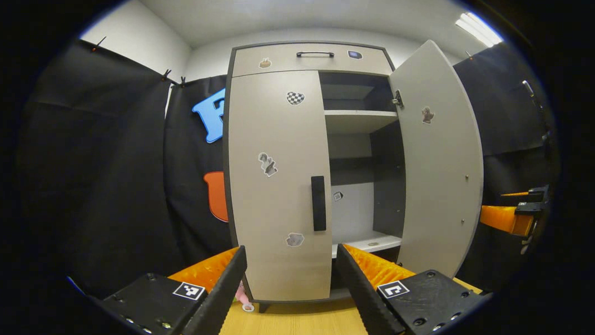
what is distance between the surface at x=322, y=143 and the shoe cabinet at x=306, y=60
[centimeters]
About 30 centimeters apart.

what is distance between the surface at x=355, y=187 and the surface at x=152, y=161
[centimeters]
About 101 centimeters apart.

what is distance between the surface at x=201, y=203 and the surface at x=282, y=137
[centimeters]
About 72 centimeters apart.

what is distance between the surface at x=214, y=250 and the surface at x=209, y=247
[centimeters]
About 4 centimeters apart.

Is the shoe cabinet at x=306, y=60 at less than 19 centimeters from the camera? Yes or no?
No

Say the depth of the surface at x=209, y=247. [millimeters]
841 millimeters.

